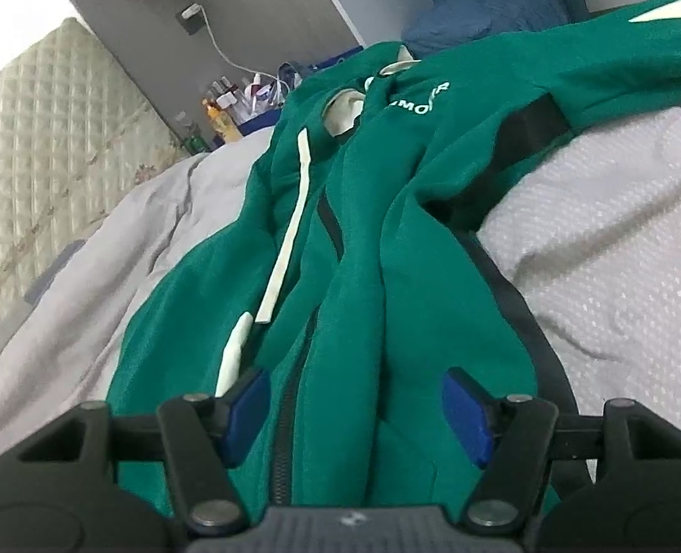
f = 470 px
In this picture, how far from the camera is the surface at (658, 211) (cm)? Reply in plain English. I'd estimate 22.9 centimetres.
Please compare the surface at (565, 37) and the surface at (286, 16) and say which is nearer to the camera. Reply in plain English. The surface at (565, 37) is in front.
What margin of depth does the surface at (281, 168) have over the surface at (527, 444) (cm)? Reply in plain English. by 48.8 centimetres
